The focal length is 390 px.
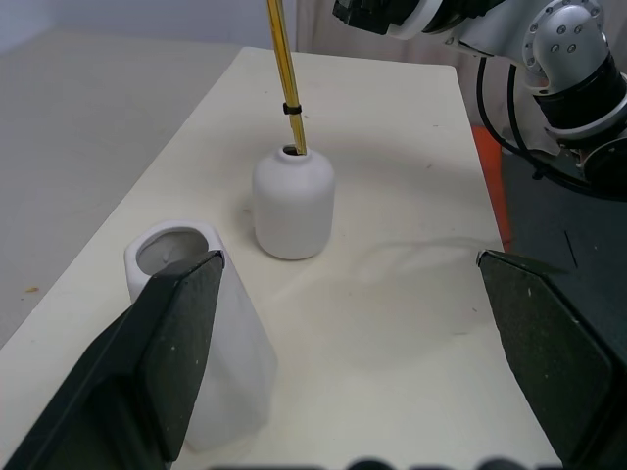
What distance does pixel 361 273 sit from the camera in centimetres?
33.3

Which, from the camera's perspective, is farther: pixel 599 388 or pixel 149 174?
pixel 149 174

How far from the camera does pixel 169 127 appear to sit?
496 millimetres

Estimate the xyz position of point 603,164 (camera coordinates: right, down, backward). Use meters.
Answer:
(0.221, -0.056, -0.293)

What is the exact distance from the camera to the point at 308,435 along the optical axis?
238 mm

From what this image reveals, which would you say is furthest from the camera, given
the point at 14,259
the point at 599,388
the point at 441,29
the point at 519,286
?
the point at 14,259

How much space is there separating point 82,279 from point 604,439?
352 mm

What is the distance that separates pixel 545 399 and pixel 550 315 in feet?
0.057

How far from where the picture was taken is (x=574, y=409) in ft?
0.218

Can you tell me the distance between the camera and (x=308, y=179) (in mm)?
291

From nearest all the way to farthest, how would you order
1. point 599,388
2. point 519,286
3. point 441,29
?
point 599,388
point 519,286
point 441,29

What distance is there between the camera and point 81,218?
1.211 ft

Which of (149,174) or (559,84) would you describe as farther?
(149,174)

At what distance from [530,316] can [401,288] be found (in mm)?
247

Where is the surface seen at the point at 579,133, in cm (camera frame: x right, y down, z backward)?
(20.2, -7.9, -29.2)

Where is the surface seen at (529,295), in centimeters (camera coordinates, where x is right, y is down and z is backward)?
(4.4, 1.2, -7.9)

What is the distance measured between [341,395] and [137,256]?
6.52 inches

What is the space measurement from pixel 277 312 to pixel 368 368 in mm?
81

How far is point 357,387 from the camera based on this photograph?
0.857ft

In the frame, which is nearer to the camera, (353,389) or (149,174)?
(353,389)

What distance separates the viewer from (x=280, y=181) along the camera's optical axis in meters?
0.289

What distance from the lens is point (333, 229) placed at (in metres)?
0.369
